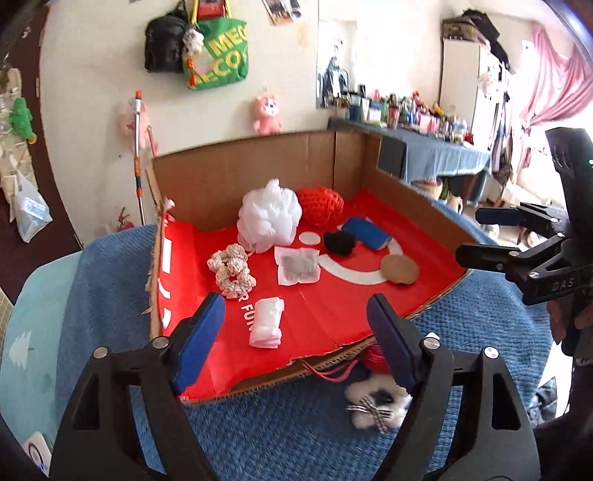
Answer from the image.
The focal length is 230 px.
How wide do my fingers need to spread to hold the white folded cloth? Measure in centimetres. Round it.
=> 3 centimetres
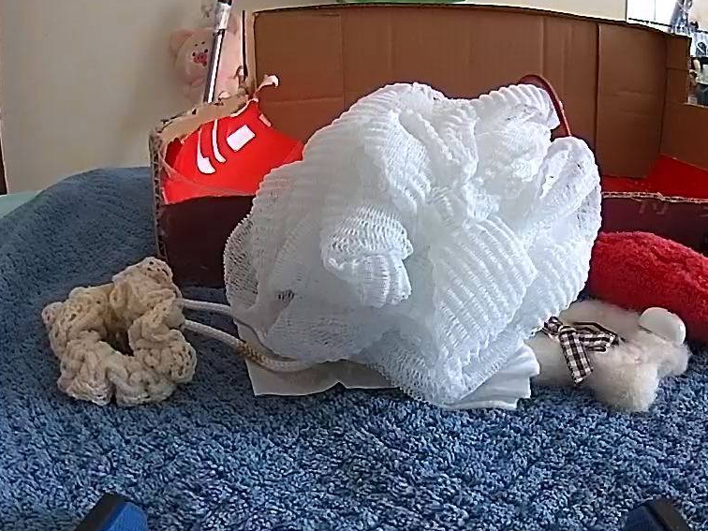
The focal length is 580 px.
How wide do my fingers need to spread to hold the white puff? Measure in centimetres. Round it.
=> 10 centimetres
